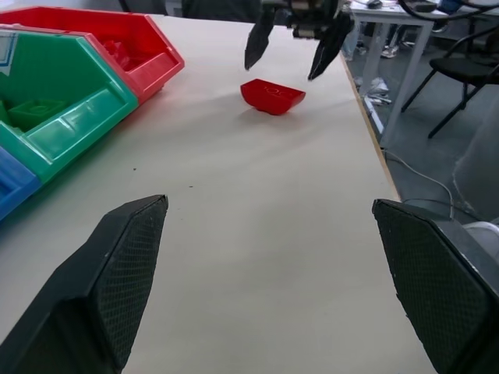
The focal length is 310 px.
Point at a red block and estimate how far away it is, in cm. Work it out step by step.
Location: (274, 99)
Edge pixels: (241, 90), (295, 105)
Size in the image = √((295 − 241)² + (105 − 90)²) = 56 px
Physical size ≈ 6.2 cm
Distance from the camera = focal length × physical size ÷ size in the image = 310 × 6.2 ÷ 56 = 34.3 cm
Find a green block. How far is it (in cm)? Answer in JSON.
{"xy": [83, 87], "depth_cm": 26.5}
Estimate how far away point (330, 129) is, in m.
0.304
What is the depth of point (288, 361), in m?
0.126
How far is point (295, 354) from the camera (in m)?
0.128
